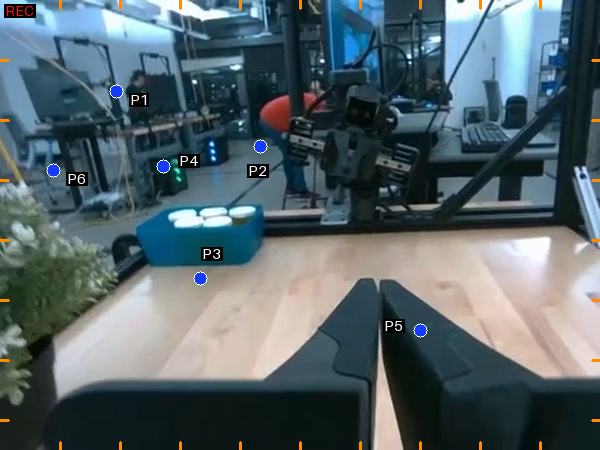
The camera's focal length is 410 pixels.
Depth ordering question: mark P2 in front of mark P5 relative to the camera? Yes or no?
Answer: No.
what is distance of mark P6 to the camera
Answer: Roughly 4.52 m.
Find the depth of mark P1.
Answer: Roughly 4.18 m.
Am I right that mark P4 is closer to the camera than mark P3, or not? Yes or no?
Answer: No.
